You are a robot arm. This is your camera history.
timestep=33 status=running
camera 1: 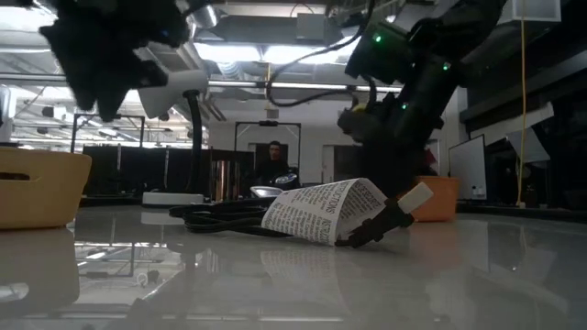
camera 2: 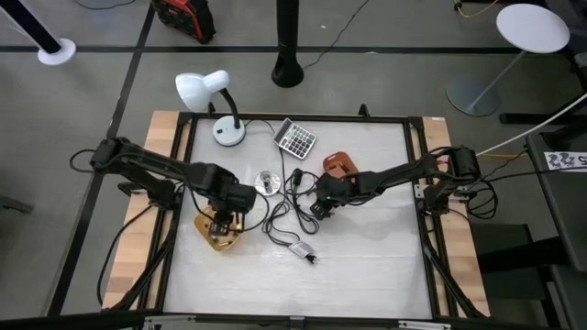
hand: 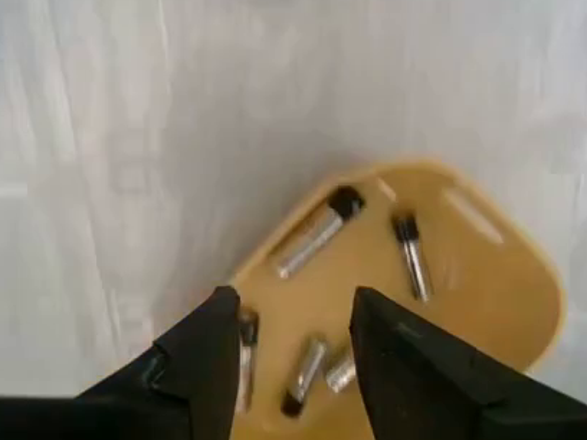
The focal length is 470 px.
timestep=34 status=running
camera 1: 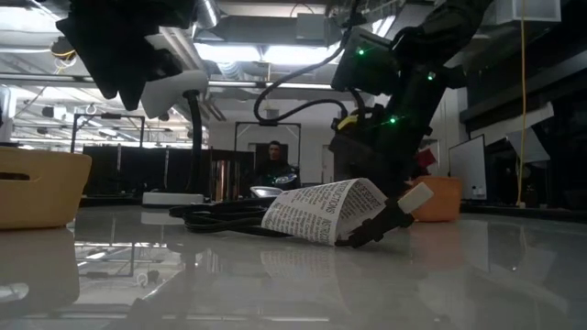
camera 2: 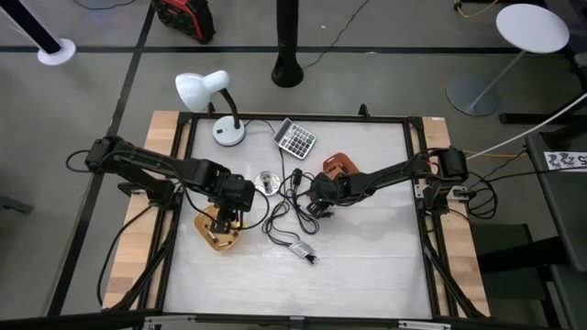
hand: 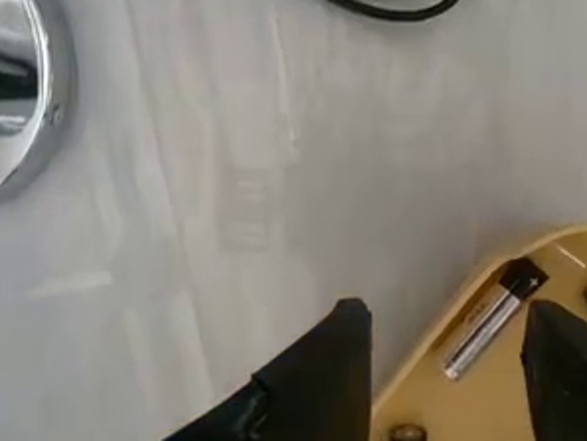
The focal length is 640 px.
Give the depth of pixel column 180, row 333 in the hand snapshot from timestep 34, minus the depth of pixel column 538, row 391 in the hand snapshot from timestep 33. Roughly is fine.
18 cm
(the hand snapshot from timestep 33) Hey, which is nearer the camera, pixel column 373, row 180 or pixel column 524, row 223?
Pixel column 373, row 180
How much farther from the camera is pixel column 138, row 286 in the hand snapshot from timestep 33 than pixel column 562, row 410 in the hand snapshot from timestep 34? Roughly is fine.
13 cm
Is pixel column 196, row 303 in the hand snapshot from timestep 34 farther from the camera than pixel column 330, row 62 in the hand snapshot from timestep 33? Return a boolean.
True
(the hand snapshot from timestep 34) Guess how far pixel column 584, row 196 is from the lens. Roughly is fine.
23 cm
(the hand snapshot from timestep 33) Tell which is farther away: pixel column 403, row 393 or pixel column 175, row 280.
Pixel column 175, row 280
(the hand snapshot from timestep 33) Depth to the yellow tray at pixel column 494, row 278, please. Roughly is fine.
21 cm
